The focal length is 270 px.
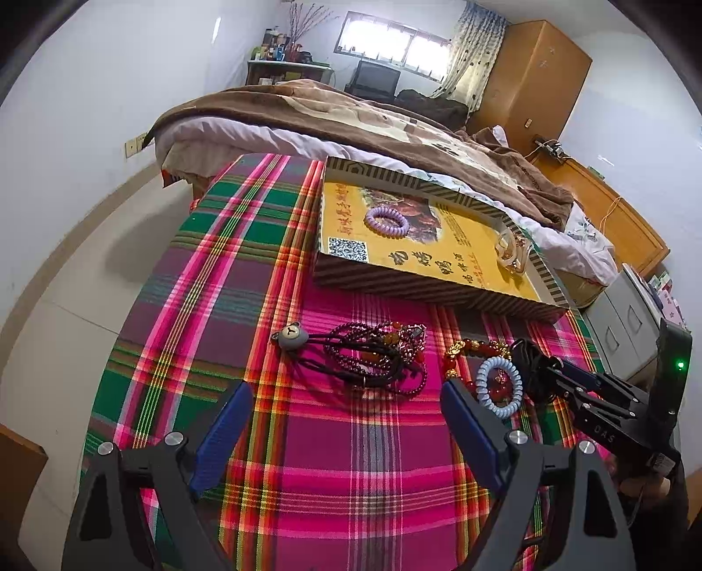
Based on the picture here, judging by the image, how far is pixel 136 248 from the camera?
80.1 cm

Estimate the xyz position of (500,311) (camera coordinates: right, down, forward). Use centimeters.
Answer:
(16.5, 0.5, 25.8)

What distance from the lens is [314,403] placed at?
0.159m

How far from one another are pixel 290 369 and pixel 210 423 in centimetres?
9.4

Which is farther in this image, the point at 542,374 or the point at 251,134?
the point at 251,134

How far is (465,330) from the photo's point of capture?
0.237m

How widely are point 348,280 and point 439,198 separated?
0.278 metres

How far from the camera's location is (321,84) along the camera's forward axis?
4.618 feet

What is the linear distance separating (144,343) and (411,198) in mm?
389

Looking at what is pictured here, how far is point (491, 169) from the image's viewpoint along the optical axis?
1148 mm

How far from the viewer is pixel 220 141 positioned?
54.9cm

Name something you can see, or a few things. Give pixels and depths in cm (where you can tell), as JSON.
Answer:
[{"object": "purple coil bracelet", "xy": [387, 220]}, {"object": "grey cabinet", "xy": [628, 321]}, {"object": "shallow striped box", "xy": [421, 288], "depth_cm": 22.6}, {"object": "pale blue coil bracelet", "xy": [500, 384]}, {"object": "brown blanket", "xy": [351, 119], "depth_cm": 86.1}]

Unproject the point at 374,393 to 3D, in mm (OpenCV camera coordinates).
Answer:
(18, 58, 175)

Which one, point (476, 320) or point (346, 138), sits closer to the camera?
point (476, 320)

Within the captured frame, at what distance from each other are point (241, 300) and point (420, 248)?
201 millimetres

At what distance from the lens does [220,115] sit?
1.755 ft

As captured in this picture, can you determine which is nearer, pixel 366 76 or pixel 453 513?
pixel 453 513

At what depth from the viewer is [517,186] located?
1115 mm
